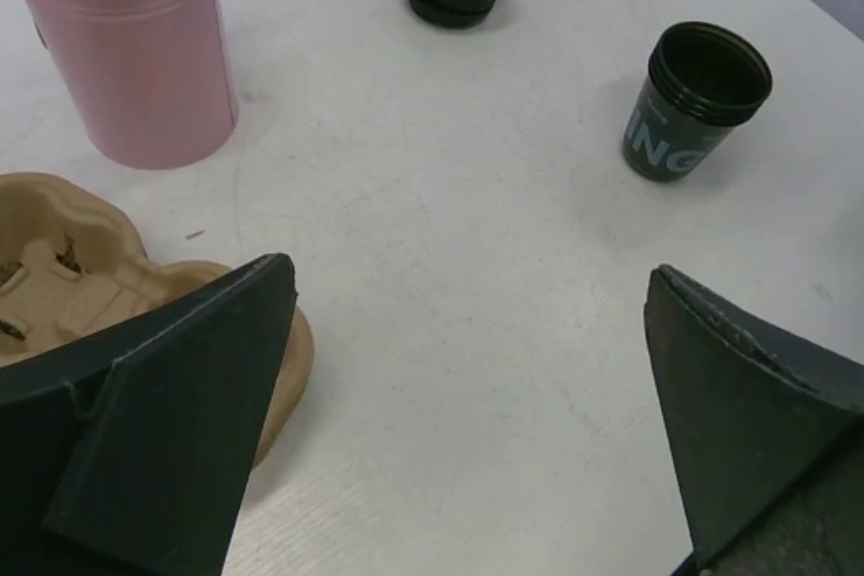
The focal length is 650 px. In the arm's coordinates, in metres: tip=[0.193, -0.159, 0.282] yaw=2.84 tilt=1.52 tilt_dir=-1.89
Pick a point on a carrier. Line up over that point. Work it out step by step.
Carrier: pixel (48, 292)
Going straight down, the gripper lands at: (380, 506)
Error right in the picture ≈ -0.201 m
Error up in the picture ≈ 0.095 m
Picture right, in the arm's axes = (cos(yaw), sin(yaw)) = (cos(2.84), sin(2.84)) = (-0.955, 0.297)
Picture up, in the arm's axes = (-sin(yaw), cos(yaw)) = (-0.297, -0.955)
Move = error right × picture right + error up × picture up = -0.201 × (-0.955, 0.297) + 0.095 × (-0.297, -0.955) = (0.164, -0.150) m
Goal = tip + move = (0.193, -0.159) + (0.164, -0.150) = (0.357, -0.309) m
Distance to move = √(0.164² + (-0.150)²) = 0.222 m
Lined up before the move (within 0.02 m)? 0.222 ≥ 0.02, so no
